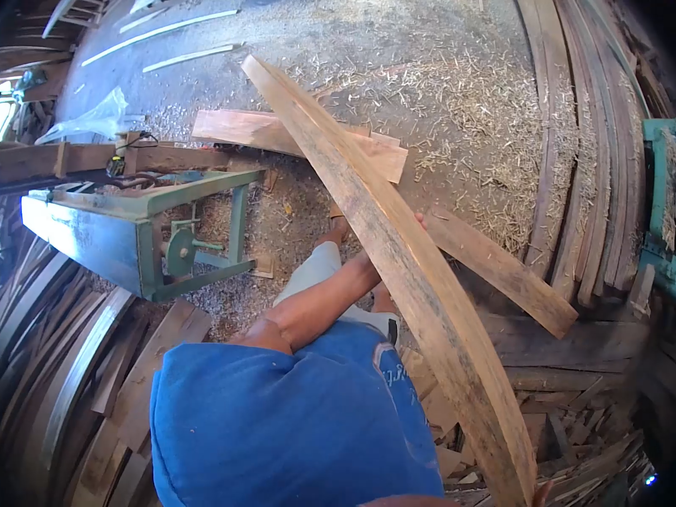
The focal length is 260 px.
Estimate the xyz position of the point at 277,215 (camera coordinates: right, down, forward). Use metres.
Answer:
(-0.293, -0.189, 1.242)

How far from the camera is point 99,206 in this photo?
0.571 meters

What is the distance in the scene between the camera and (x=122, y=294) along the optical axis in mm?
1274

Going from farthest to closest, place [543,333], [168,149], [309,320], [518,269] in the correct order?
[543,333], [518,269], [168,149], [309,320]

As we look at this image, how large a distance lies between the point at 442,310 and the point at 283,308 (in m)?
0.224

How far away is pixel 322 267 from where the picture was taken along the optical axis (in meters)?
0.685

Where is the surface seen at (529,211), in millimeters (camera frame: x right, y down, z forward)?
(980, -220, 1041)

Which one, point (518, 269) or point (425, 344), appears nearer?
point (425, 344)

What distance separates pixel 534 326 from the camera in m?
1.151

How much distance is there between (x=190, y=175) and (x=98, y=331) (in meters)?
1.137

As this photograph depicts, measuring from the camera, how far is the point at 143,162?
0.666m

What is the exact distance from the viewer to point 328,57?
0.991 m

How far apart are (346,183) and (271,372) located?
0.930ft

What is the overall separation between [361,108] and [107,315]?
6.178 ft

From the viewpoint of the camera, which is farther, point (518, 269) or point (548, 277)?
point (548, 277)

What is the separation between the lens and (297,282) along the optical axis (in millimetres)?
643

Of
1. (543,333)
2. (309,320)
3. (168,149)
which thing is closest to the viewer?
(309,320)

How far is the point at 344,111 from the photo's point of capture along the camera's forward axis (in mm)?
1065

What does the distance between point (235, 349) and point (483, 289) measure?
1.369 m

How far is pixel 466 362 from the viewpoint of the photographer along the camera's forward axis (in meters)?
0.266

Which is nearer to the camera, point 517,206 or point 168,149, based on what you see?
point 168,149

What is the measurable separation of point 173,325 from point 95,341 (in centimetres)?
56.3

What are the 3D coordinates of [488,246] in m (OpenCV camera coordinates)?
(0.661, -0.035, 0.998)
